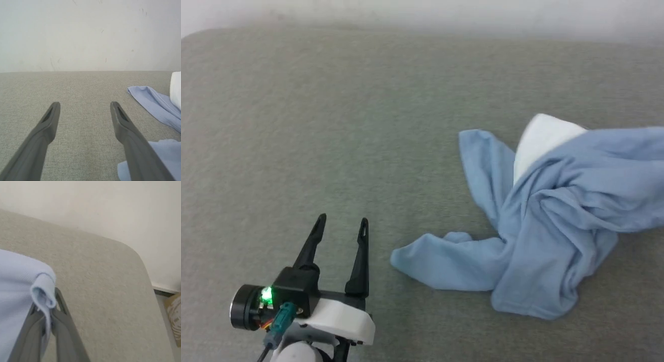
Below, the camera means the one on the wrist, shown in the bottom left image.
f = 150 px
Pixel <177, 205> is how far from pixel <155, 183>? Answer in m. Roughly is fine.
Approx. 0.11 m.
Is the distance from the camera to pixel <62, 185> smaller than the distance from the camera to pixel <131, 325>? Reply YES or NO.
NO.
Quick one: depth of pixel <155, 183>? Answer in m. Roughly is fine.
Approx. 0.48 m.
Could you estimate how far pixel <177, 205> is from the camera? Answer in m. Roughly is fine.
Approx. 0.53 m.
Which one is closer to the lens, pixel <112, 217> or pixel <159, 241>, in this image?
Pixel <112, 217>.
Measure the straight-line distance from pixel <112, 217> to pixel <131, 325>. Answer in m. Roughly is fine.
Approx. 0.37 m.
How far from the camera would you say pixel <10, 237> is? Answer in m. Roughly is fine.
Approx. 0.29 m.
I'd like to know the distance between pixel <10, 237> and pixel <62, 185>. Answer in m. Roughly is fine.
Approx. 0.25 m.
